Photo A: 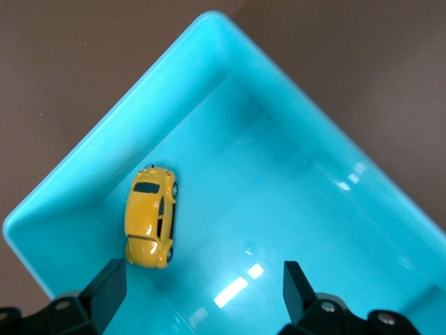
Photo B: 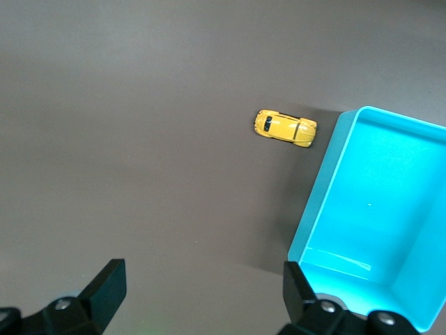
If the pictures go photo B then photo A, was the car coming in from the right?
Yes.
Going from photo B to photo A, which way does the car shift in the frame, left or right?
Left.
